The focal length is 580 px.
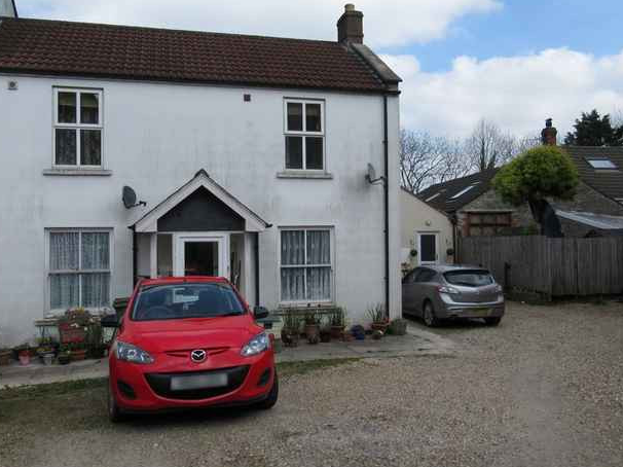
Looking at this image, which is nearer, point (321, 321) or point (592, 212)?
point (321, 321)

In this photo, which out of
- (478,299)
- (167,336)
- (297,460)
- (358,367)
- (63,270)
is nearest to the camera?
(297,460)

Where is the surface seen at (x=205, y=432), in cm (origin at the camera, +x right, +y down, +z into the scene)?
(-110, 205, 596)

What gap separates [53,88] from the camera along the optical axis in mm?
11140

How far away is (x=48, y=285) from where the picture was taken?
11.0 meters

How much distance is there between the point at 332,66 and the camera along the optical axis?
1337cm

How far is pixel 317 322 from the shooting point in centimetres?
1183

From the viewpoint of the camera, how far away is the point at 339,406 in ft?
22.7

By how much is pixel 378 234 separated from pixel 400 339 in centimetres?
238

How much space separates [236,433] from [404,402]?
2.23 m

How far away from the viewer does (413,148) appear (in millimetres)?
48753

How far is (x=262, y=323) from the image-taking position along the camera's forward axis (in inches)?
360

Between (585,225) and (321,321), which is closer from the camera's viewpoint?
(321,321)

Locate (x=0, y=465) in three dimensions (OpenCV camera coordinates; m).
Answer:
(-2.80, 2.09, 5.19)

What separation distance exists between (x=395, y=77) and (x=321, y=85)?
1.76 m

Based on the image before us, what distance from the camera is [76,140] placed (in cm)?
1128

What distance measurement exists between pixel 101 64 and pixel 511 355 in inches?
379

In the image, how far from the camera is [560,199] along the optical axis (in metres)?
22.9

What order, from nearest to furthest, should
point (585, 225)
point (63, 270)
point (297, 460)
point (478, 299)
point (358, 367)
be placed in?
point (297, 460) → point (358, 367) → point (63, 270) → point (478, 299) → point (585, 225)

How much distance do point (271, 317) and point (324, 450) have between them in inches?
253

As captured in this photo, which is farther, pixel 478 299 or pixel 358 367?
pixel 478 299

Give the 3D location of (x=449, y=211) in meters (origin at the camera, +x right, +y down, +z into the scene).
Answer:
(6.47, -1.04, 27.06)

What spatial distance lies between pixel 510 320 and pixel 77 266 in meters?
10.2
